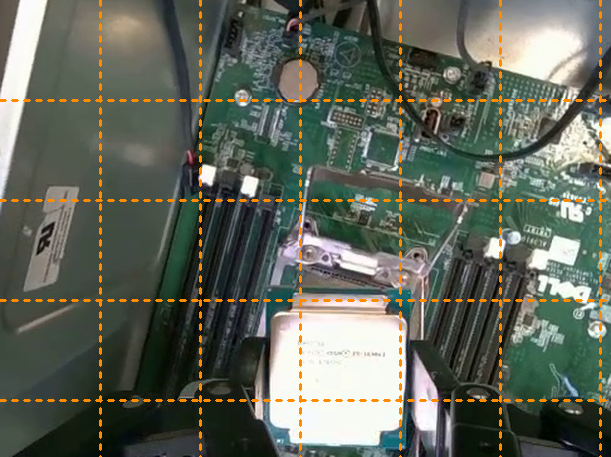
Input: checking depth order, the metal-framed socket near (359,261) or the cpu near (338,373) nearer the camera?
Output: The cpu
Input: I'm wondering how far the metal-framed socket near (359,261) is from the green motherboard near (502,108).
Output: 100 mm
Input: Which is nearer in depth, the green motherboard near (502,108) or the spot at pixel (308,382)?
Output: The spot at pixel (308,382)
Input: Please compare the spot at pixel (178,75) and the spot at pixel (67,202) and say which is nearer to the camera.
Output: The spot at pixel (67,202)
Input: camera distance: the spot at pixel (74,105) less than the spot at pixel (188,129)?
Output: Yes
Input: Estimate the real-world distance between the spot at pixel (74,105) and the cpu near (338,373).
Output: 104 mm
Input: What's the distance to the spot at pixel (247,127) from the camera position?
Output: 243 mm
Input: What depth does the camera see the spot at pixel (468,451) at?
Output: 83 mm
